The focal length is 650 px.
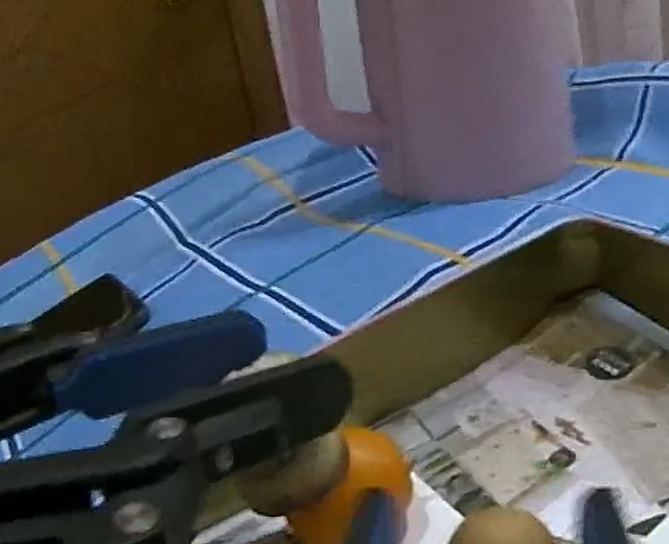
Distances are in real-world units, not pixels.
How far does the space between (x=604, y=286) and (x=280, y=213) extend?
24.2 cm

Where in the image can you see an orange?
(363,477)

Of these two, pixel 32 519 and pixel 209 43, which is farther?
pixel 209 43

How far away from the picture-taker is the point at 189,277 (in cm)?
38.5

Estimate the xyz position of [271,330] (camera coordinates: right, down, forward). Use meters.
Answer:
(-0.031, 0.027, 0.307)

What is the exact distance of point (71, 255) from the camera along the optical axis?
42.0 cm

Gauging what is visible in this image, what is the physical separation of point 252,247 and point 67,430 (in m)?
0.166

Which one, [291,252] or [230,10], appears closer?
[291,252]

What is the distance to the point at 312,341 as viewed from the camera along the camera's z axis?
0.953 feet

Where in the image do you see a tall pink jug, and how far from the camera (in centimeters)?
(429, 32), 36.2 centimeters

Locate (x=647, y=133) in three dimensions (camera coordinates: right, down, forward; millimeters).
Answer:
(209, -101, 396)

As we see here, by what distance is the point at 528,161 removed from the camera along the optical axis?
1.275ft

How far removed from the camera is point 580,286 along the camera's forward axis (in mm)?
252

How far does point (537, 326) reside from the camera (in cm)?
25.2

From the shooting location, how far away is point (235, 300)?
34.2 cm

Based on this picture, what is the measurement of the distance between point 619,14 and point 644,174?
2.395ft

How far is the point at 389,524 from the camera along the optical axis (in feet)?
0.351

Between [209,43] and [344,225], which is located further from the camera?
[209,43]

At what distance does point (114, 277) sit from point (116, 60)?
728mm
